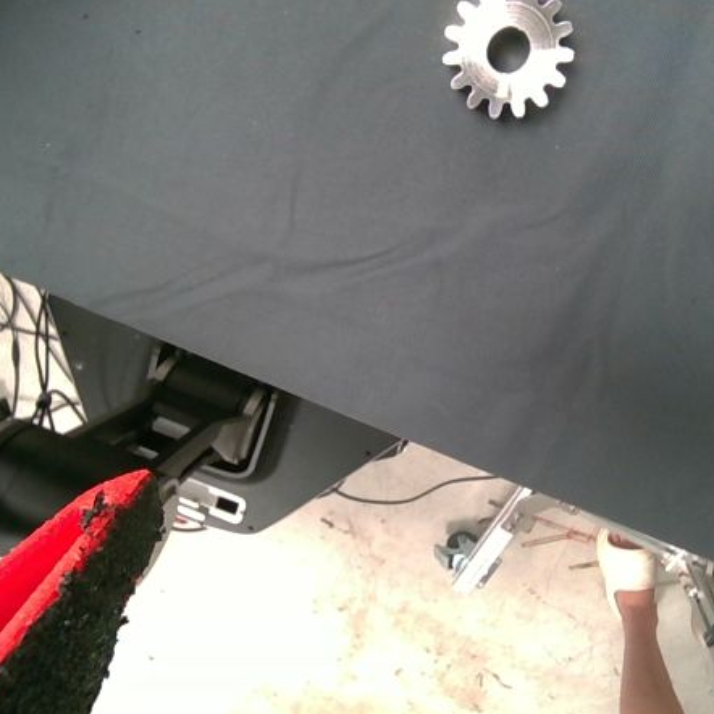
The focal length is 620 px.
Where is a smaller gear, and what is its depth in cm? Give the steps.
Pixel: (488, 18)
Endpoints: (457, 6), (552, 86)
Size in the image = sqrt((552 - 457)**2 + (86 - 6)**2) = 124 px
Physical size ~ 5.1 cm
Depth = focal length * physical size / size in the image = 620 * 5.1 / 124 = 25.5 cm
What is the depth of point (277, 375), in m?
0.334
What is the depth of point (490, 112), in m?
0.266
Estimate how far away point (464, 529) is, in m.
1.491
